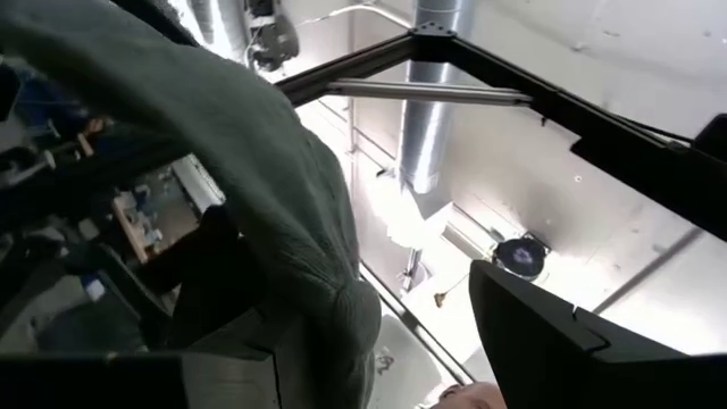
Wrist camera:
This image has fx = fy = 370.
Depth to pixel (411,216), please. Answer in cm. Leave out the unit.
=> 266
Give the depth of pixel (314,77) relative to the camera. Answer in cm. Leave out the unit.
=> 54
State how much farther from the camera pixel (155,227) is than pixel (578,189). Answer in cm. Leave out the unit.
=> 231
How much is the distance from pixel (578,113) to pixel (314,77), in cm? Leave out the unit.
=> 38
Which is further into the scene, pixel (637,56) or pixel (578,113)?
=> pixel (637,56)
